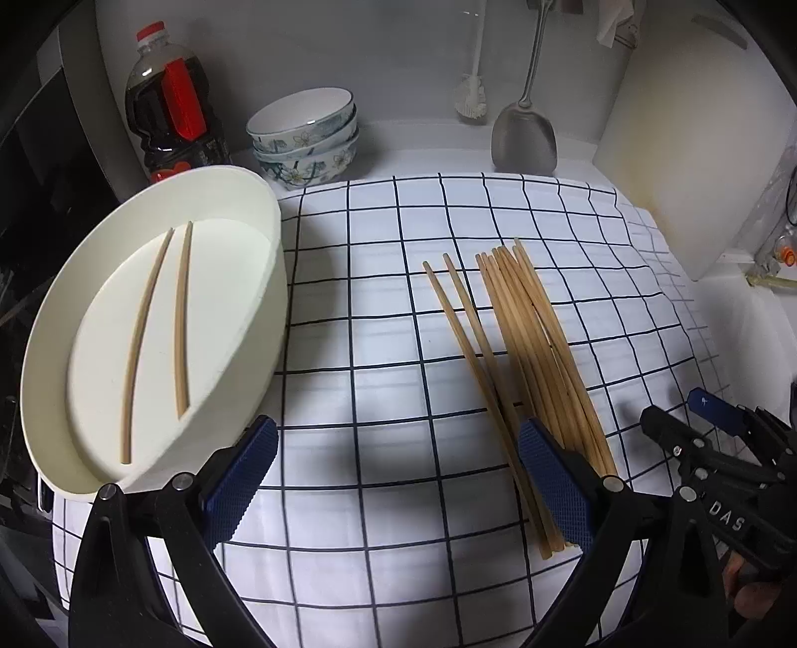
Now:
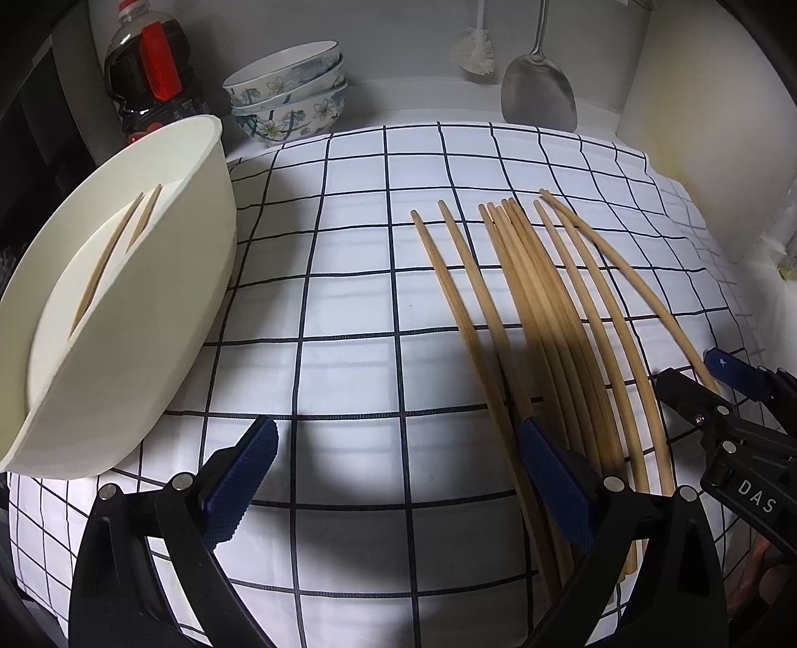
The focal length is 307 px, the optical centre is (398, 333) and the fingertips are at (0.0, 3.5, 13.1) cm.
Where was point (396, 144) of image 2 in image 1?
[405, 196]
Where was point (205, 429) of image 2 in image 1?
[283, 439]
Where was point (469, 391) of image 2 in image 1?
[474, 400]
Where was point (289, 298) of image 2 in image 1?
[337, 335]
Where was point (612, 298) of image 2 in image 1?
[577, 327]
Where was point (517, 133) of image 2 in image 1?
[505, 182]
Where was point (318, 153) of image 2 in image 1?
[340, 202]
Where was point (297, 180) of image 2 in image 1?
[325, 228]
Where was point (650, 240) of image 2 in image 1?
[613, 272]
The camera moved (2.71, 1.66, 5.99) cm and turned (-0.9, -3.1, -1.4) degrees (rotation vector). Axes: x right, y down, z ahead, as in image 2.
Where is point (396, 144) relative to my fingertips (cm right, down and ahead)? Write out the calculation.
Same point in image 1: (405, 196)
Lens distortion: too large to triangulate
Depth by eye ≈ 21.5 cm
Right of the camera ≈ -0.2 cm
Down from the camera ≈ -15.4 cm
Offset = (right, down, depth) - fingertips = (-0.2, -15.4, 21.5) - (0.0, 3.5, 13.1) = (-0.2, -18.9, 8.4) cm
Is that point where the fingertips would close? no
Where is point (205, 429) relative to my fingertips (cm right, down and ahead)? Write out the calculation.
Same point in image 1: (283, 439)
Lens distortion: too large to triangulate
Depth by eye ≈ 12.1 cm
Right of the camera ≈ -9.3 cm
Down from the camera ≈ 4.6 cm
Offset = (right, down, depth) - fingertips = (-9.3, 4.6, 12.1) - (0.0, 3.5, 13.1) = (-9.3, 1.1, -1.0) cm
Is that point where the fingertips would close? no
